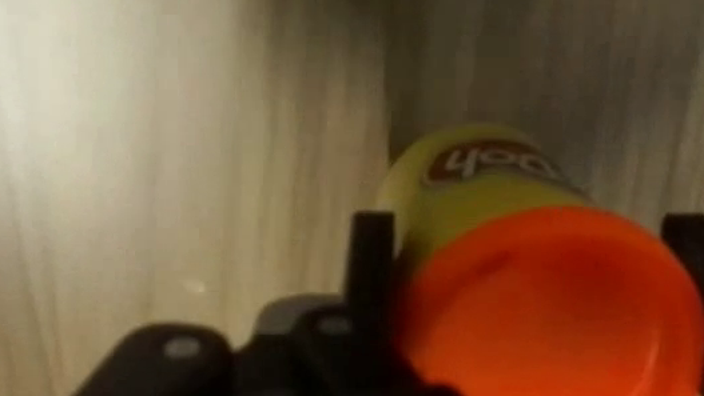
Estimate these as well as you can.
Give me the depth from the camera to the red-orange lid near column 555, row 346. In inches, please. Its depth is about 5.9 inches.
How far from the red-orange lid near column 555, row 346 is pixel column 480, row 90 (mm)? That's roughly 68 millimetres.
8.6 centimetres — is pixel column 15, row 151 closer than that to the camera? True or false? false
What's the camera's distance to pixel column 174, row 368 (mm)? Its depth is about 113 millimetres.
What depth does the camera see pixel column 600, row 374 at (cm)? Roughly 15.2 centimetres.
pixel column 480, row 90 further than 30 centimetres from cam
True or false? false
